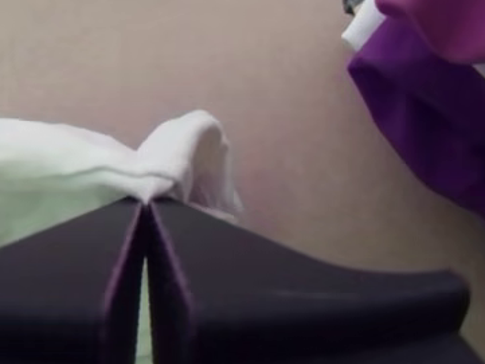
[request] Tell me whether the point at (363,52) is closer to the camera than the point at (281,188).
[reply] yes
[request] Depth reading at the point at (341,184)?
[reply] 218 mm
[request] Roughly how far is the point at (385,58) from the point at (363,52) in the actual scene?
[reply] 9 mm
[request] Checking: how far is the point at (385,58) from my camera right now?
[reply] 147 mm
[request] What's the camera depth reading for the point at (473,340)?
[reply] 197 mm
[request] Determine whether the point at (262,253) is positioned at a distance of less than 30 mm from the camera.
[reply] no
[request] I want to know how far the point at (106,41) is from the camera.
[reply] 238 mm
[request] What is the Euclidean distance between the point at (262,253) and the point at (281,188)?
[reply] 150 mm
